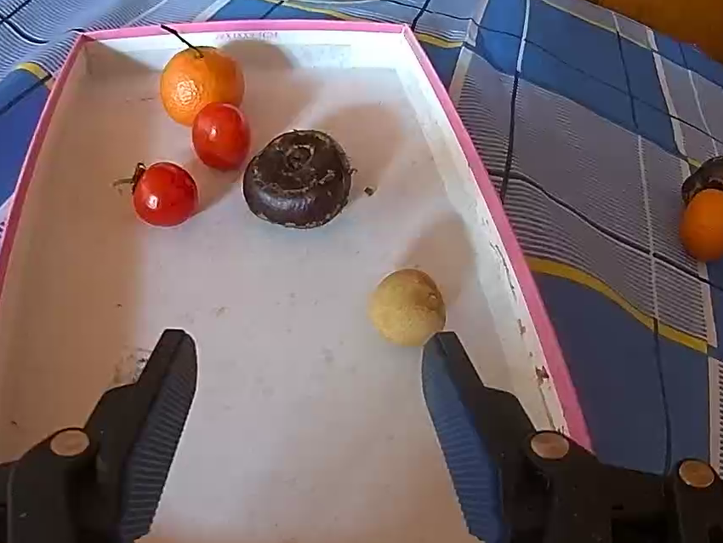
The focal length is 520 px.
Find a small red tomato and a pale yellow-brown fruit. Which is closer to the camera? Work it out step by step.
Small red tomato: at (219, 128), depth ≈ 21.9 cm
Pale yellow-brown fruit: at (407, 311), depth ≈ 17.0 cm
Compare the depths: 17.0 < 21.9
Closer to the camera: pale yellow-brown fruit
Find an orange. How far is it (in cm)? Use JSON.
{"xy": [710, 223], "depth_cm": 21.5}
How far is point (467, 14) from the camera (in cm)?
36.1
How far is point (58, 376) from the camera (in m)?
0.164
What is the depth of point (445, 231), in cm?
22.2
